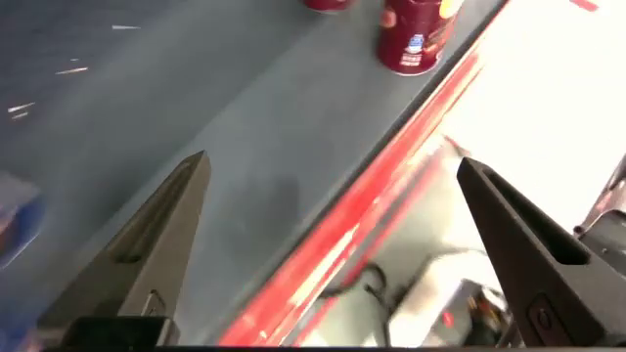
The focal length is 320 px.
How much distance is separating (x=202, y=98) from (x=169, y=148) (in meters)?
0.065

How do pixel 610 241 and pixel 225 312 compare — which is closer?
pixel 225 312

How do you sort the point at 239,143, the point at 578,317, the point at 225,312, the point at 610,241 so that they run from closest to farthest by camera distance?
1. the point at 578,317
2. the point at 225,312
3. the point at 239,143
4. the point at 610,241

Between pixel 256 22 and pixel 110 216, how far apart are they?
266 mm

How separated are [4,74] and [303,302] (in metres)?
0.348

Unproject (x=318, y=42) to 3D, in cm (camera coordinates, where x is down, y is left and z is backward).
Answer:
(-15.6, -0.3, -35.5)

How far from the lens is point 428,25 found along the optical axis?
0.864 ft

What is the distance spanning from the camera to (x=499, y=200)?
99 millimetres

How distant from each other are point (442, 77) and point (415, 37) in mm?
63

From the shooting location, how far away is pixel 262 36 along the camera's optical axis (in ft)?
1.205

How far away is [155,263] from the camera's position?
8.1 cm

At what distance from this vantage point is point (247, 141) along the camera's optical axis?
0.314 meters

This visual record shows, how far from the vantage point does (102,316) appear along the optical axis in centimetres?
6.4

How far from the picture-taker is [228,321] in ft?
0.818

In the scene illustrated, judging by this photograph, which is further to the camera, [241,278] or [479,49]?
[479,49]

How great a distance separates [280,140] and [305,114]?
0.037 metres

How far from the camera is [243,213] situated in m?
0.285

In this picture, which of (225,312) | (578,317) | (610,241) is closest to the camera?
(578,317)

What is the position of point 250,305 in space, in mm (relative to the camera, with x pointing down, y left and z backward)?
(97, 51, -253)

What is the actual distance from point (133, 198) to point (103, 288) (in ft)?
0.854

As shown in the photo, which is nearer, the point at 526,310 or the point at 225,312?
the point at 526,310

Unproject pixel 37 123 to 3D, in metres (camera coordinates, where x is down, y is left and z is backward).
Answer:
(-0.062, 0.293, -0.331)

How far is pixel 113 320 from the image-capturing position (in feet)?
0.208
